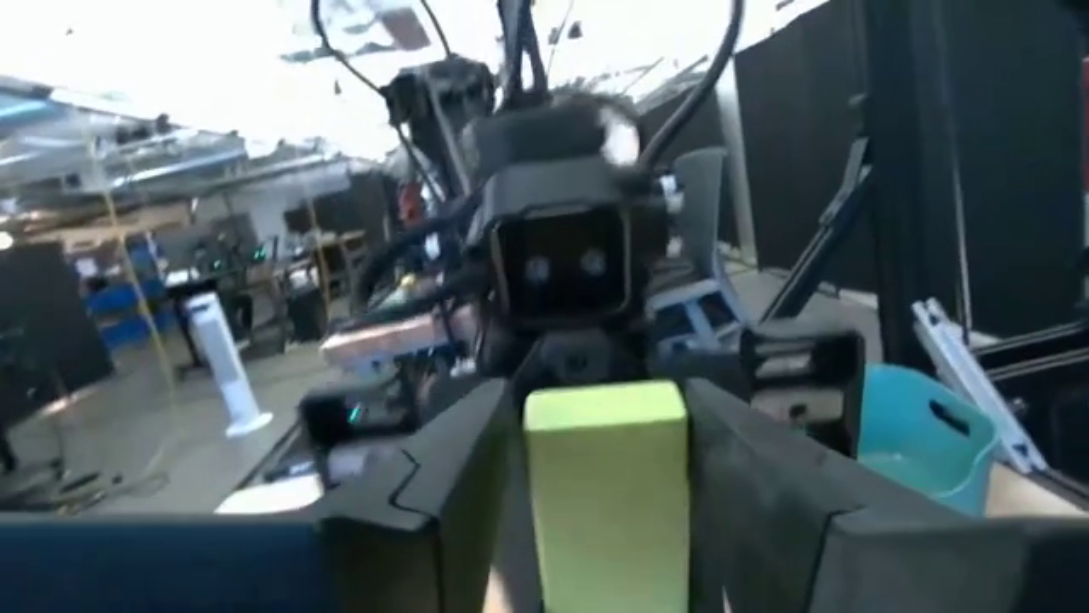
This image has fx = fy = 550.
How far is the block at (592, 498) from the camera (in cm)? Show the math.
Actual size ≈ 2.8 cm
Edges: (533, 500), (688, 496)
Size in pixels = √((688 − 533)² + (500 − 496)²) = 155 px
Depth = focal length × actual size / size in pixels = 550 × 2.8 / 155 = 9.9 cm
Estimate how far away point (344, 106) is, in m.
4.635
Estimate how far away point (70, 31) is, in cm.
366.5
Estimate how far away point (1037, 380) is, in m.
0.510
